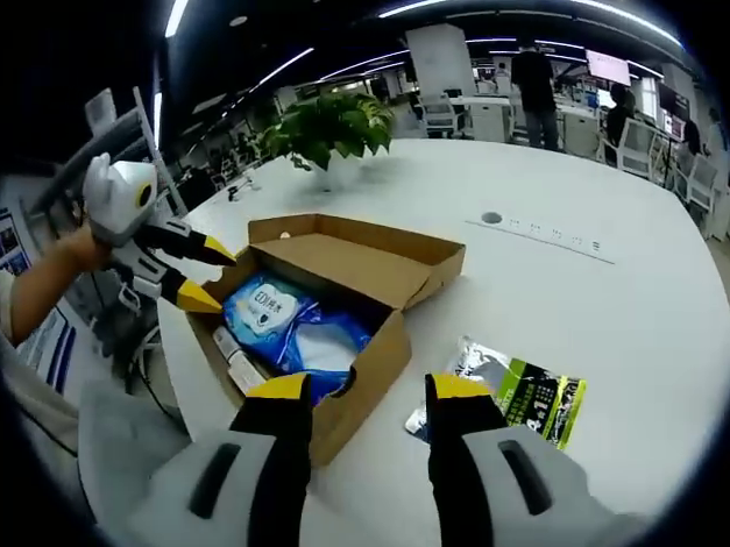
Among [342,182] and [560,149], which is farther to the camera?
[560,149]

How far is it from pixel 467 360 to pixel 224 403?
0.31 metres

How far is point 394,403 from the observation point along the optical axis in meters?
0.22

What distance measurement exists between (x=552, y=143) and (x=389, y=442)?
287.9 centimetres

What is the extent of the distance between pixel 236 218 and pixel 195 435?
2.475ft

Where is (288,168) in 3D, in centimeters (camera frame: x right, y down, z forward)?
(-41.6, -56.7, 119.3)

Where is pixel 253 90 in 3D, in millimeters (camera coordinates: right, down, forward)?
(-2884, -4672, 4485)

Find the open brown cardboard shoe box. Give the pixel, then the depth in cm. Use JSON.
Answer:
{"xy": [378, 342], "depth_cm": 18.8}

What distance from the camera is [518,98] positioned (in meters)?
1.84

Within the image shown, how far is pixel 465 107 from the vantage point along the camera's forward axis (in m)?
2.41

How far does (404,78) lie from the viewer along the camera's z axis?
431.7 cm

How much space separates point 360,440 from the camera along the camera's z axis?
0.20 metres

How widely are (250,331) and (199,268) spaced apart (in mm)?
421

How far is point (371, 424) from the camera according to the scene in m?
0.21

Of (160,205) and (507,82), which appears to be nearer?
(160,205)

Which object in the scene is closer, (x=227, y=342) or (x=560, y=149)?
(x=227, y=342)

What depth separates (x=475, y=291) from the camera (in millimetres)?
300

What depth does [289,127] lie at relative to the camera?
508 mm
